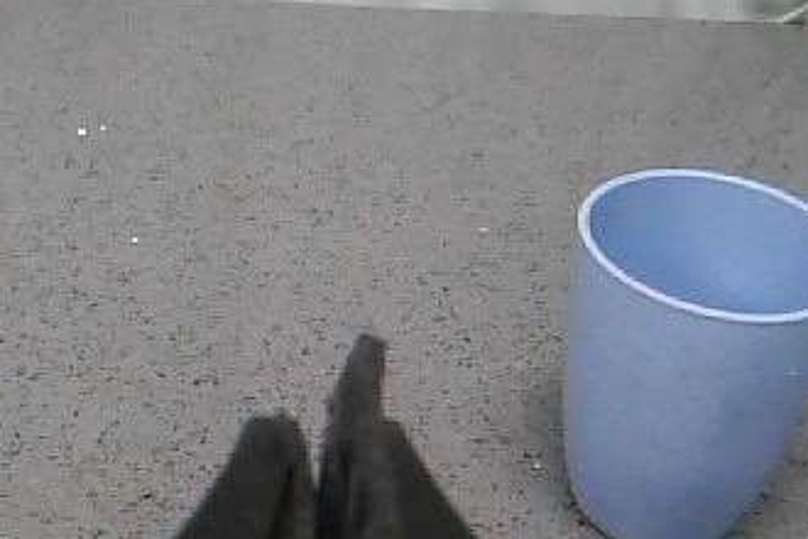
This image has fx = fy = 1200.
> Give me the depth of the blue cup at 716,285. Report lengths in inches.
About 15.4 in.
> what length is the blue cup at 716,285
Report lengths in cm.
About 11.8 cm.
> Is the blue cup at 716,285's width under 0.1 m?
yes
